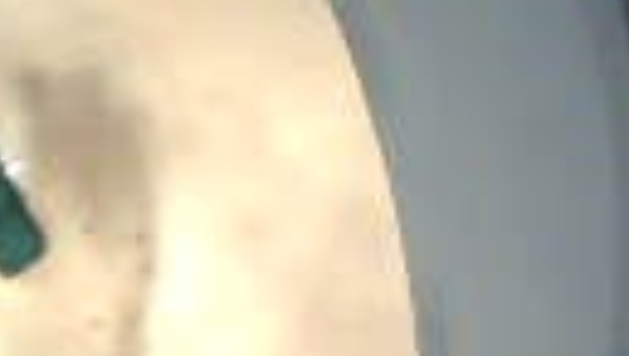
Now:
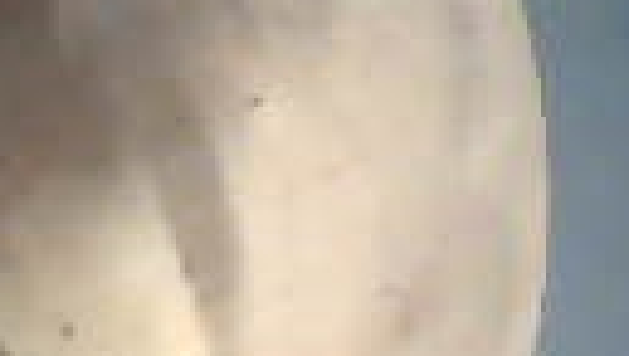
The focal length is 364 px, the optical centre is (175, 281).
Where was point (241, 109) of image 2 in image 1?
[148, 128]
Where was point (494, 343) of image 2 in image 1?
[346, 269]
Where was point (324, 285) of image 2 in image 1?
[190, 203]
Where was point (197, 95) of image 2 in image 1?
[130, 123]
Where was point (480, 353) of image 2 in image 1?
[330, 272]
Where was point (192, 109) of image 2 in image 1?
[128, 129]
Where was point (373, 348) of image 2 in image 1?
[227, 243]
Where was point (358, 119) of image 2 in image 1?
[204, 131]
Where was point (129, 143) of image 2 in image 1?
[104, 140]
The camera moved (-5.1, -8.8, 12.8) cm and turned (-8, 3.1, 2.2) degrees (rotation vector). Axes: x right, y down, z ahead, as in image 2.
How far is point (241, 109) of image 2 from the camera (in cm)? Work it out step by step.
Same point in image 1: (148, 128)
Lens distortion: too large to triangulate
Estimated depth: about 8.6 cm
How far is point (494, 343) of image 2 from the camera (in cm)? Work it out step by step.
Same point in image 1: (346, 269)
Lens distortion: too large to triangulate
Estimated depth: about 15.7 cm
